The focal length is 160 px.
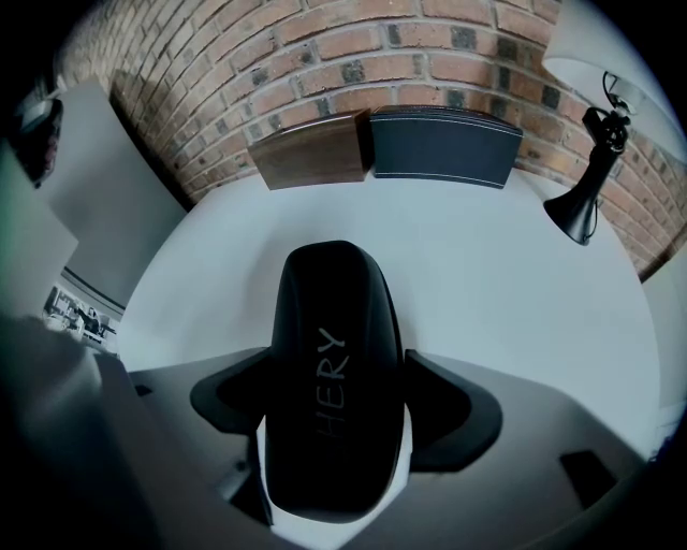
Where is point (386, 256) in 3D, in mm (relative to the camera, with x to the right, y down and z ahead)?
(44, -15, 161)

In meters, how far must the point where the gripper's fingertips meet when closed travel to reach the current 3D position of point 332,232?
0.14

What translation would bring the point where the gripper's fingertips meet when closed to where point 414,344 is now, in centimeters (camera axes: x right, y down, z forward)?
(6.2, 0.4, 0.8)

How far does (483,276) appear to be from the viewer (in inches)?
4.96

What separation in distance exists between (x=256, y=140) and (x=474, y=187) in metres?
0.50

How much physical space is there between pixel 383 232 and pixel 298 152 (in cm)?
19.2

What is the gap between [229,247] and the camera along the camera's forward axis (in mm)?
236

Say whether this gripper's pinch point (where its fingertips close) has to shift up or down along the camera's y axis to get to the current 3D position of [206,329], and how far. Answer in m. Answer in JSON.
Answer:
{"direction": "down", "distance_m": 0.021}

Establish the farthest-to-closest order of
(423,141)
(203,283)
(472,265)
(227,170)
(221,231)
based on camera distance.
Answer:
1. (227,170)
2. (221,231)
3. (203,283)
4. (423,141)
5. (472,265)

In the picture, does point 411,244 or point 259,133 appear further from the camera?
point 259,133

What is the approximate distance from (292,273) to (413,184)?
0.22m

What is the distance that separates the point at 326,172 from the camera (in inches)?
9.53

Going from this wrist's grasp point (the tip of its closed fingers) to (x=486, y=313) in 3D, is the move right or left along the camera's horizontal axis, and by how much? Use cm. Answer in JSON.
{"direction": "right", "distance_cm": 12.9}

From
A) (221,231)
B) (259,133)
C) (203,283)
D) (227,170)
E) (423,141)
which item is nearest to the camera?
(423,141)

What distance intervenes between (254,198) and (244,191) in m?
0.09

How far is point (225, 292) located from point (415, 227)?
251mm

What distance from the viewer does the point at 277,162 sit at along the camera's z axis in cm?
24.3

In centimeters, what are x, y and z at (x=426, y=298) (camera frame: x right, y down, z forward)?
(7.2, 2.3, 13.1)

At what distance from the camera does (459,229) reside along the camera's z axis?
0.518 ft

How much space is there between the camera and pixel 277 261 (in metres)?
0.19

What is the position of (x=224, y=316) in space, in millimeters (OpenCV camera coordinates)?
(-144, 55, 167)

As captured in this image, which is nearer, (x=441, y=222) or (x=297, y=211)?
(x=441, y=222)

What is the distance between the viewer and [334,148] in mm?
205

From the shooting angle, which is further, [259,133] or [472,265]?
[259,133]

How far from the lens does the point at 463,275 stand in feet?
0.43

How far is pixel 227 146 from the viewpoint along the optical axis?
0.34m

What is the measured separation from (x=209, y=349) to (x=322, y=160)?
30.5 centimetres
